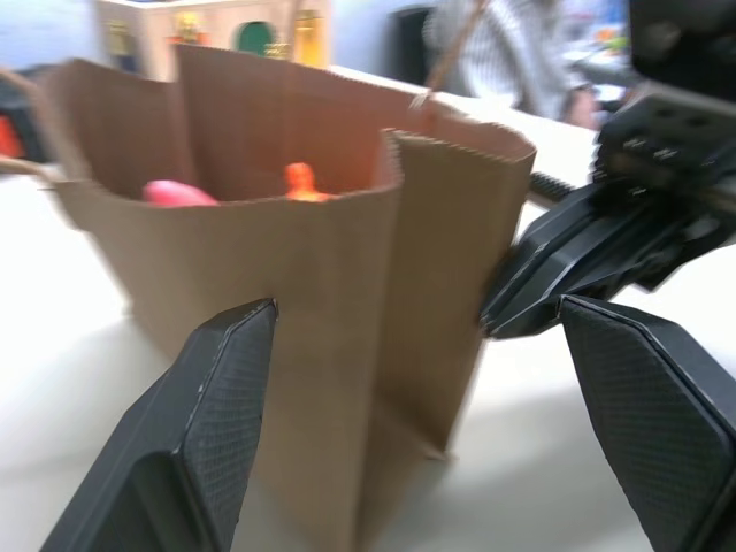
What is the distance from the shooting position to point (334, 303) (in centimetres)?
10.0

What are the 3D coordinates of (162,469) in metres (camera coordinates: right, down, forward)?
(-0.025, 0.023, 0.056)

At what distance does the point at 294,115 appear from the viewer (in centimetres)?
22.2

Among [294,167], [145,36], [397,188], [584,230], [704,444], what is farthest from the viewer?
[145,36]

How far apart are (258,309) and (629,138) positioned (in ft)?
0.462

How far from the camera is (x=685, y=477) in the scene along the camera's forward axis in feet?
0.204

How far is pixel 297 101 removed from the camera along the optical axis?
218 millimetres

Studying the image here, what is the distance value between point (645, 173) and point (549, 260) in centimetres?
5.5

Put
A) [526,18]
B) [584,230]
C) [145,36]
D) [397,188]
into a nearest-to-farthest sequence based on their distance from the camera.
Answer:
[397,188] → [584,230] → [145,36] → [526,18]

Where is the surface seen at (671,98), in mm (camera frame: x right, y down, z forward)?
(106, -62, 154)

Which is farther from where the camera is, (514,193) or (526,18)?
(526,18)

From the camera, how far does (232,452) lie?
0.228 feet

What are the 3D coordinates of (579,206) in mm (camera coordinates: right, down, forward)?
(72, -24, 151)

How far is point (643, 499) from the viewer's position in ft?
0.237

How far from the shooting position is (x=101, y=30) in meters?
0.653

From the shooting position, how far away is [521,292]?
128 mm

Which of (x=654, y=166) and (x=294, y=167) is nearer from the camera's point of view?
(x=654, y=166)

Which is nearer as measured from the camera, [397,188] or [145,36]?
[397,188]

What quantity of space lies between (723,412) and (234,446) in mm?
68

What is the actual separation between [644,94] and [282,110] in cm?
15.6

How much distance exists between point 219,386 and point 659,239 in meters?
0.140

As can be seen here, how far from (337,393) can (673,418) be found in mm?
72

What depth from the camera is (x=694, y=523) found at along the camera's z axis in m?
0.061
